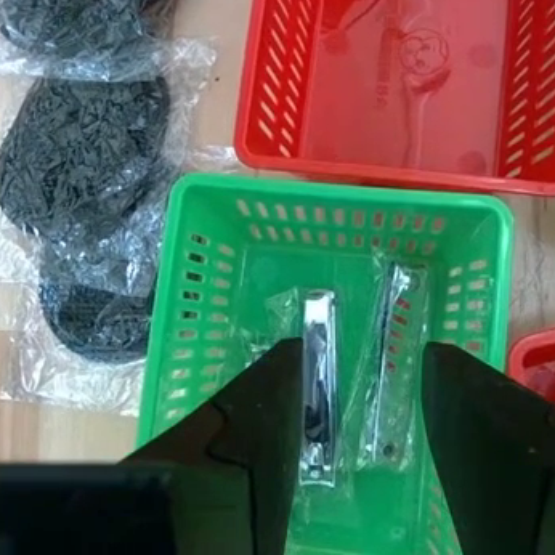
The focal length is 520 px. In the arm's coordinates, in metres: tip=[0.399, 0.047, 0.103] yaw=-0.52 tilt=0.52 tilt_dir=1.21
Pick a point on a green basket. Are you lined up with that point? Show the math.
Green basket: pixel (268, 236)
Spot straight below the gripper: (362, 353)
Gap right in the picture ≈ -0.037 m
Gap up in the picture ≈ 0.047 m
Picture right, in the arm's axes = (cos(yaw), sin(yaw)) = (cos(-0.52), sin(-0.52)) = (0.868, -0.497)
Picture up, in the arm's axes = (-sin(yaw), cos(yaw)) = (0.497, 0.868)
Move = gap right × picture right + gap up × picture up = -0.037 × (0.868, -0.497) + 0.047 × (0.497, 0.868) = (-0.009, 0.059) m
New position = tip + move = (0.399, 0.047) + (-0.009, 0.059) = (0.390, 0.106) m
Distance to move = √((-0.009)² + 0.059²) = 0.060 m
Lined up (within 0.02 m)? 0.060 ≥ 0.02, so no
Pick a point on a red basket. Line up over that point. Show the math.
Red basket: pixel (414, 82)
Spot straight below the gripper: (362, 353)
Gap right in the picture ≈ 0.025 m
Gap up in the picture ≈ 0.118 m
Picture right, in the arm's axes = (cos(yaw), sin(yaw)) = (cos(-0.52), sin(-0.52)) = (0.868, -0.497)
Picture up, in the arm's axes = (-sin(yaw), cos(yaw)) = (0.497, 0.868)
Move = gap right × picture right + gap up × picture up = 0.025 × (0.868, -0.497) + 0.118 × (0.497, 0.868) = (0.080, 0.090) m
New position = tip + move = (0.399, 0.047) + (0.080, 0.090) = (0.479, 0.137) m
Distance to move = √(0.080² + 0.090²) = 0.120 m
Lined up before moving (within 0.02 m)? 0.120 ≥ 0.02, so no
